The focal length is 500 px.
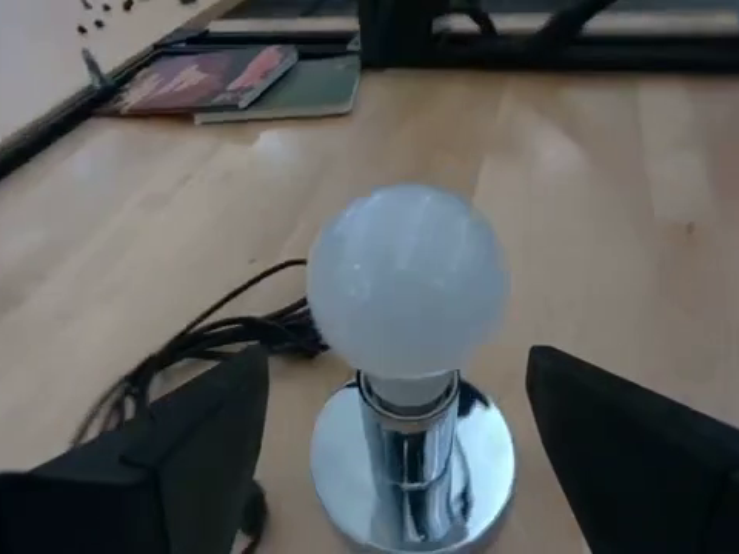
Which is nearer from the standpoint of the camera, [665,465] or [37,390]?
[665,465]

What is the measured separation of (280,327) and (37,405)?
6.07 inches

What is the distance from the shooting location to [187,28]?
0.739 metres

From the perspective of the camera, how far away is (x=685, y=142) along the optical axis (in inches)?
17.45

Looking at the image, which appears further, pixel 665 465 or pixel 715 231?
pixel 715 231

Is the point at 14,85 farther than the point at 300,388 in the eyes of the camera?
Yes

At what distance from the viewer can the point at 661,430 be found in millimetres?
70

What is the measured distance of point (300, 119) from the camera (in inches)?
20.30

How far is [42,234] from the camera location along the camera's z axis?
415 mm

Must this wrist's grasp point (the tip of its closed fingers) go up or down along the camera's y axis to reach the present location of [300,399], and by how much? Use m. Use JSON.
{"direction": "down", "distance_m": 0.053}

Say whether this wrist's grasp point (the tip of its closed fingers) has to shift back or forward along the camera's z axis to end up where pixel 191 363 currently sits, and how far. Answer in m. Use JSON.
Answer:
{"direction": "forward", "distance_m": 0.201}

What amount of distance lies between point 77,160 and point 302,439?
1.303 feet

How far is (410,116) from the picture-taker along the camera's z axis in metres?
0.509

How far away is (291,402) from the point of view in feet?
0.957

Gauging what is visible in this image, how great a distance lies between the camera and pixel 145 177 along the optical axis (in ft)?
1.497

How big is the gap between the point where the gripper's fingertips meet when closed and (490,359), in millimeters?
203

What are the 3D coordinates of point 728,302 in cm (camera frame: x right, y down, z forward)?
(22.4, 1.6, 31.7)

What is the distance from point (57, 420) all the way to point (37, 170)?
0.320 metres

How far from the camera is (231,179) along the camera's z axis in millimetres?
442

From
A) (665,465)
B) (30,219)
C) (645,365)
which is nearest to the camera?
(665,465)

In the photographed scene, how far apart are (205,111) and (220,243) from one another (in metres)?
0.202

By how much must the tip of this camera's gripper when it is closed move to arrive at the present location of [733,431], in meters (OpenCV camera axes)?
(0.044, 0.001, -0.041)

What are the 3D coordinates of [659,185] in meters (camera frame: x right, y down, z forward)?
(0.228, -0.072, 0.399)

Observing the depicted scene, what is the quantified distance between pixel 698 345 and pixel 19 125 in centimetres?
65.2

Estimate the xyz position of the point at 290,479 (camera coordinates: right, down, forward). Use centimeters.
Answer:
(-4.2, 10.6, 25.8)

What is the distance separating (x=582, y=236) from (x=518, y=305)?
0.083 metres

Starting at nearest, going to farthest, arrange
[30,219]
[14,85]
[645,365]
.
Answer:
[645,365] < [30,219] < [14,85]
